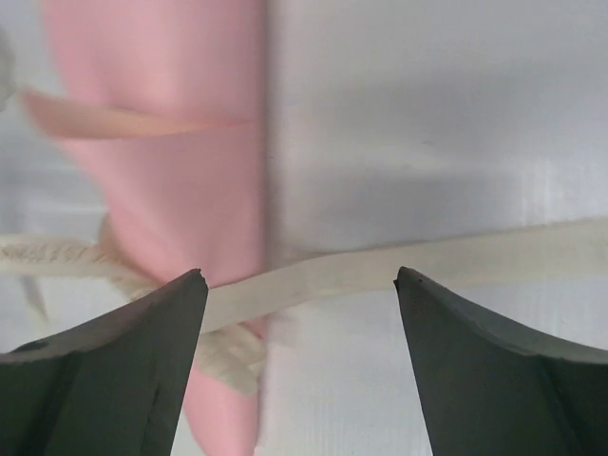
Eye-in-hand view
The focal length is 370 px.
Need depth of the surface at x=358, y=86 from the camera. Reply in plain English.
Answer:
That's 207 mm.
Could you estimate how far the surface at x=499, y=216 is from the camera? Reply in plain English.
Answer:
The surface at x=499, y=216 sits about 188 mm away.
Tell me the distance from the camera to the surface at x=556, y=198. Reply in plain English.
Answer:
177 mm from the camera.
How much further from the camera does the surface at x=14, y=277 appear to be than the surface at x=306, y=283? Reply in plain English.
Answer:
134 mm farther.
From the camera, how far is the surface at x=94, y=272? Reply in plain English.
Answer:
The depth is 211 mm.
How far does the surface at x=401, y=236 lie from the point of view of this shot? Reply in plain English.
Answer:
Looks like 210 mm.
